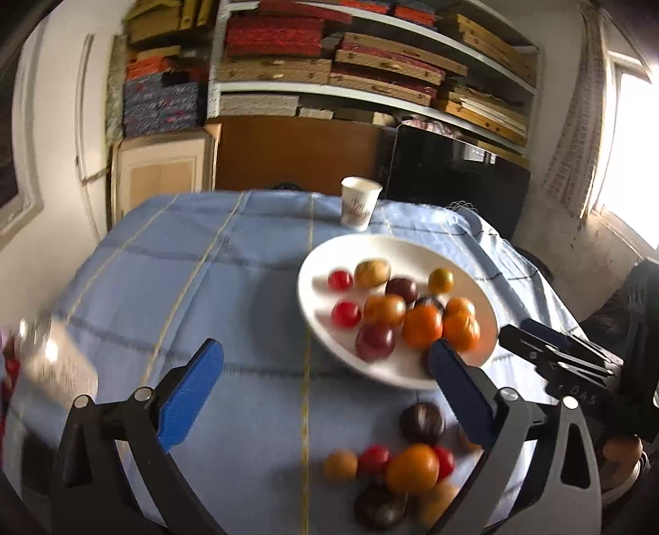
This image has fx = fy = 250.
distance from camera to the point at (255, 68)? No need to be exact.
0.87 metres
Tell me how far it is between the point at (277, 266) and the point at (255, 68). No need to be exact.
1.12 metres
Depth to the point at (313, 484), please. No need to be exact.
0.14 metres
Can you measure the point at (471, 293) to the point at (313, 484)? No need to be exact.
0.31 metres
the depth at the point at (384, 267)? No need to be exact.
0.30 metres
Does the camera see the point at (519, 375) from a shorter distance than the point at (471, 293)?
Yes
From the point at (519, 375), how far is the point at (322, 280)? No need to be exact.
0.30 metres
